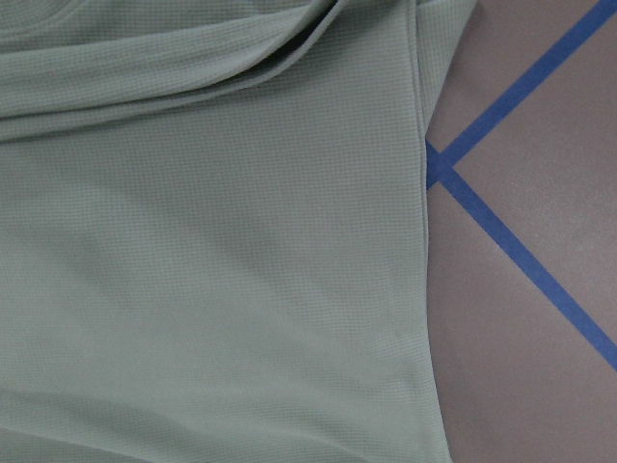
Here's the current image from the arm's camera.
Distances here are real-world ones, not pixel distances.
The vector from the spot at pixel [178, 321] to the spot at pixel [493, 60] has a length of 220 mm.
The camera sees the spot at pixel [577, 309] at a depth of 259 mm.
In this image, the depth of the spot at pixel [331, 154] is roughly 232 mm.
Along the camera's viewing axis, the spot at pixel [493, 60] is 226 mm out.
The depth of the spot at pixel [178, 321] is 255 mm.
From the viewpoint of this photo, the spot at pixel [58, 287] is 253 mm away.
The scene depth at the spot at pixel [504, 52] is 225 mm.
From where the picture was taken, the spot at pixel [304, 332] is about 254 mm away.
